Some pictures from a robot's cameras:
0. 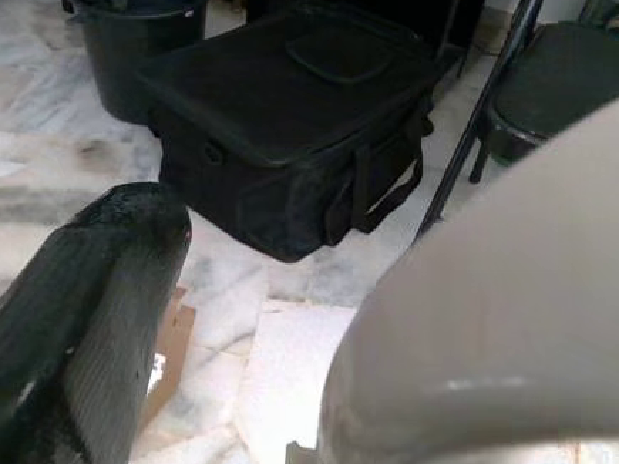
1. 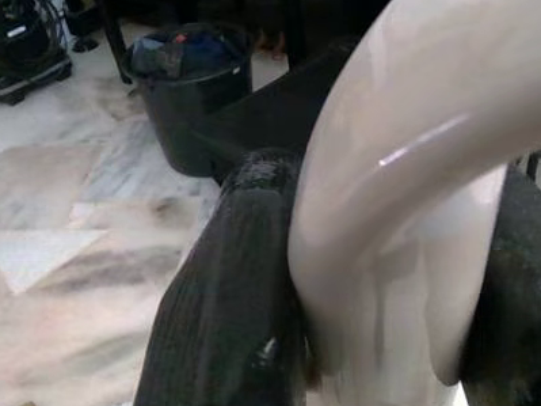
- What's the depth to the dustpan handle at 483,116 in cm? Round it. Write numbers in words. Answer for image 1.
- Seven centimetres.
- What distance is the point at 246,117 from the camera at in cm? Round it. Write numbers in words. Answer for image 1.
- Ninety-seven centimetres.
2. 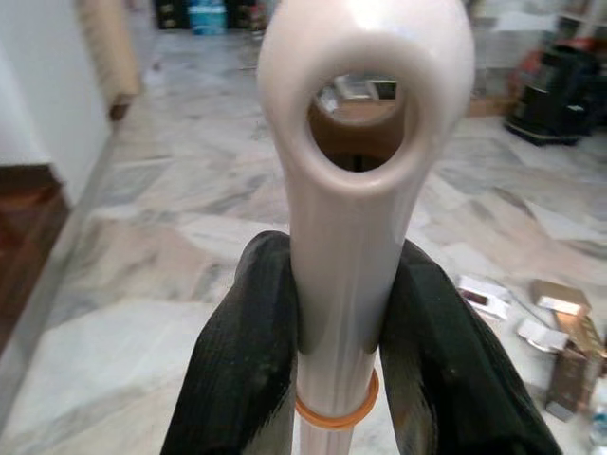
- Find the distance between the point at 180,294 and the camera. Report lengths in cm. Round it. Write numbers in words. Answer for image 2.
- One hundred one centimetres.
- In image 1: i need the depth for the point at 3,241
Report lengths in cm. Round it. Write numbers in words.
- One hundred sixteen centimetres.
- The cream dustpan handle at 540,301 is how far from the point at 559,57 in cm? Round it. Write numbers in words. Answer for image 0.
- Eighty-three centimetres.
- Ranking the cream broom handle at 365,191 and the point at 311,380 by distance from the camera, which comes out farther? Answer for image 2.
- The point at 311,380.
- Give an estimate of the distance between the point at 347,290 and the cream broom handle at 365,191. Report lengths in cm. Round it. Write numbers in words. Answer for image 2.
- Two centimetres.
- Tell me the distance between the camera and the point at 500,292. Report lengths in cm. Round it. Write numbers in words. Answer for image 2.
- One hundred four centimetres.
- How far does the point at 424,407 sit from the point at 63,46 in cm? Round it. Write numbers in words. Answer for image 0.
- One hundred forty-eight centimetres.
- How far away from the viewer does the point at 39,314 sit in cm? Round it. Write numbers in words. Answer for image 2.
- Eighty-nine centimetres.
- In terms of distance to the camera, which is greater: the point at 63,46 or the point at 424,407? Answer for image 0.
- The point at 63,46.
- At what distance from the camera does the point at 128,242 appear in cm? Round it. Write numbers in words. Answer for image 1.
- One hundred twelve centimetres.
